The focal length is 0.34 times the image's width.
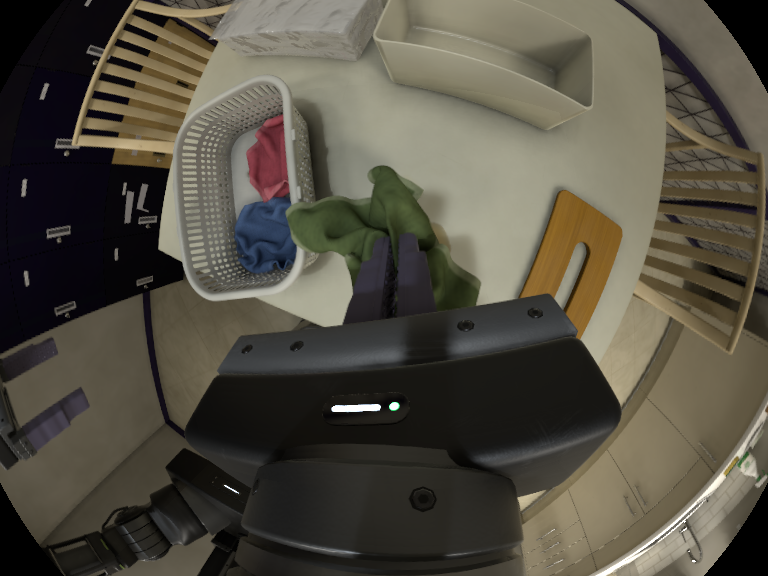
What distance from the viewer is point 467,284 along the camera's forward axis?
0.604 ft

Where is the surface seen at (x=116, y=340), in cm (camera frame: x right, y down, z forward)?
(-185.6, 36.4, 108.3)

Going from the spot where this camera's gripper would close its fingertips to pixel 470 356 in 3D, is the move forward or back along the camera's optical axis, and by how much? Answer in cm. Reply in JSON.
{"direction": "back", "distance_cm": 12.4}

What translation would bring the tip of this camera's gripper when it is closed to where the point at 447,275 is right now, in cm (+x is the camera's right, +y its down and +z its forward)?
(3.8, 1.7, 0.8)

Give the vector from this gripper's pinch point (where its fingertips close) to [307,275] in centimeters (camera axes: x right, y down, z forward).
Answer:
(-11.0, 1.0, 14.5)

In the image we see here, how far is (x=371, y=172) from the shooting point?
21.3 centimetres

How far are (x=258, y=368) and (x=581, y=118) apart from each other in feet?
1.39

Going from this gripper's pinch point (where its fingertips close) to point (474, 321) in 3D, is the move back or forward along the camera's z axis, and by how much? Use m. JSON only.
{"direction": "back", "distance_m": 0.115}

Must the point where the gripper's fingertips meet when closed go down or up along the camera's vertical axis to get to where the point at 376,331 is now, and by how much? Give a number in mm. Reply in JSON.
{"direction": "down", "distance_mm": 39}

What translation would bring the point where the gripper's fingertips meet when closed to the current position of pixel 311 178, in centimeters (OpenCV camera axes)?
(-9.7, -10.5, 10.2)

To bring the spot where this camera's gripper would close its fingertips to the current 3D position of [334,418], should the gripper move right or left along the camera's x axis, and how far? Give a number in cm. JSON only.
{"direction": "left", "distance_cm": 2.1}

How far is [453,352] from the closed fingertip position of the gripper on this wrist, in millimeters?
130

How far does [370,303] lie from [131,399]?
2497 mm

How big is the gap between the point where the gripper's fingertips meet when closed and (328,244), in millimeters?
54

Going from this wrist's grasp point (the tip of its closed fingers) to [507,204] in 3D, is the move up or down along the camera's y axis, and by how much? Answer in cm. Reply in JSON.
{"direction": "up", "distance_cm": 7.2}

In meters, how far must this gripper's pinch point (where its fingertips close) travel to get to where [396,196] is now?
0.04

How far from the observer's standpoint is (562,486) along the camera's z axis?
4.015 ft

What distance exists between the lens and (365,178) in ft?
0.95

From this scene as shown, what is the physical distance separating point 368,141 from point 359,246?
6.29 inches

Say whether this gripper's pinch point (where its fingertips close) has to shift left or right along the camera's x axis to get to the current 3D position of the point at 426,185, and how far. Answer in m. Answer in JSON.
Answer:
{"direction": "right", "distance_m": 0.039}
